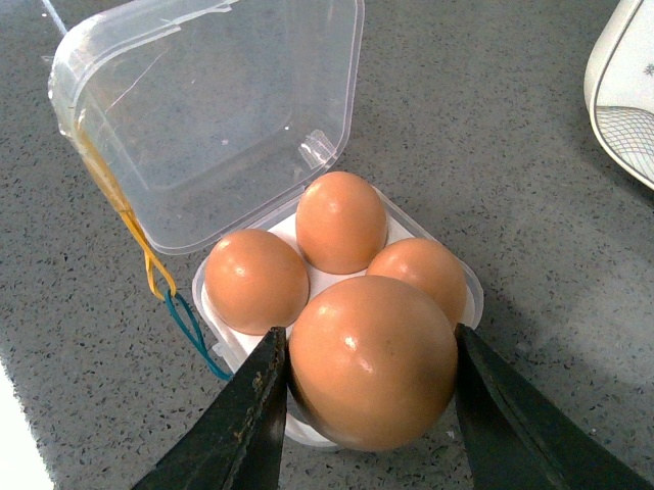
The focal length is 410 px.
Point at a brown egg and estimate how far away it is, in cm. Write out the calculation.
Position in the image: (373, 344)
Edge pixels: (373, 276), (373, 450)
Apparent size = 450 - 276 = 174 px
Real size ≈ 3.9 cm
Distance = focal length · real size / apparent size = 410 · 3.9 / 174 = 9.2 cm
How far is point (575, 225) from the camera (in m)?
0.228
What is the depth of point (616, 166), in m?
0.249
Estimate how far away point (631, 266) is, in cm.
21.1
